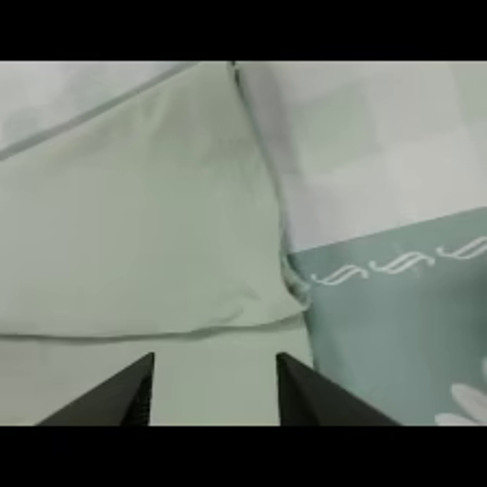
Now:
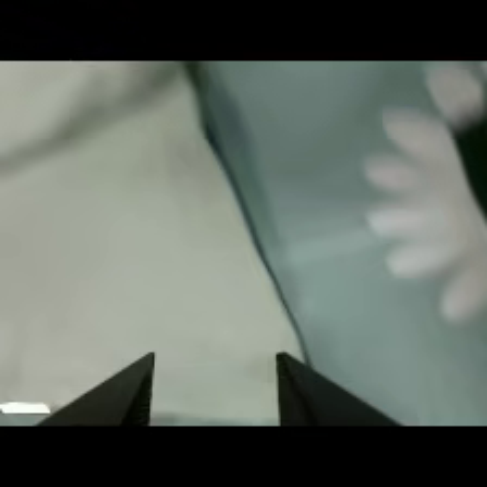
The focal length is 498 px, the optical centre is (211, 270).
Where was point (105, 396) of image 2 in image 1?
on the gripper
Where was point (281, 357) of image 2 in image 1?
on the gripper
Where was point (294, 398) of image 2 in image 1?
on the gripper
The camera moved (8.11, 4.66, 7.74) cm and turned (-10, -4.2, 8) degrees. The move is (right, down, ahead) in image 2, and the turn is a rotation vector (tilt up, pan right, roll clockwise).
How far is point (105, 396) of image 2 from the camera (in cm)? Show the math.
In image 1: it moves with the camera, so can't triangulate
Estimated depth ≈ 14.7 cm
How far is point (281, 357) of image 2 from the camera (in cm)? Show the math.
In image 1: it moves with the camera, so can't triangulate
Estimated depth ≈ 19.0 cm
